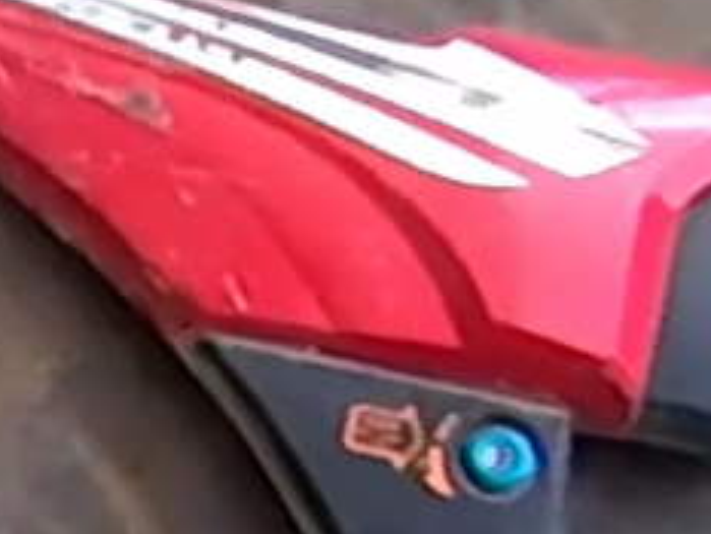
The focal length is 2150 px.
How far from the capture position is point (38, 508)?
33.69 inches

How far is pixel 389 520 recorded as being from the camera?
828mm

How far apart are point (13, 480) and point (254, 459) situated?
0.099 meters

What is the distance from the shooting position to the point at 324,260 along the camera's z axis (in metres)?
0.850

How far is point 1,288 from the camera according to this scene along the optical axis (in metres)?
0.879

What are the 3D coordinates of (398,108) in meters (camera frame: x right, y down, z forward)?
(0.017, -0.064, 0.875)

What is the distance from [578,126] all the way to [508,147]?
31 millimetres

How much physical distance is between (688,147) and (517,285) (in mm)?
134

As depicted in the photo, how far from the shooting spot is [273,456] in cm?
84.1

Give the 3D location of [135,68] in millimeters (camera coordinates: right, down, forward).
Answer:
(-88, -80, 865)

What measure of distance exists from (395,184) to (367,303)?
52mm

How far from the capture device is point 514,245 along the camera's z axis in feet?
2.859

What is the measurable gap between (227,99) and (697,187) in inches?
9.73

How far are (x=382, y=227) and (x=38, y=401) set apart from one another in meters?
0.156

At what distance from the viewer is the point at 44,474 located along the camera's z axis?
0.860 m

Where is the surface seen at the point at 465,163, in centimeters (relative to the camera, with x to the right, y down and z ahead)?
(4.4, -4.2, 87.9)

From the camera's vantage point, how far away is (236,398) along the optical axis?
0.848 meters

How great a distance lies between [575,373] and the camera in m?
0.859
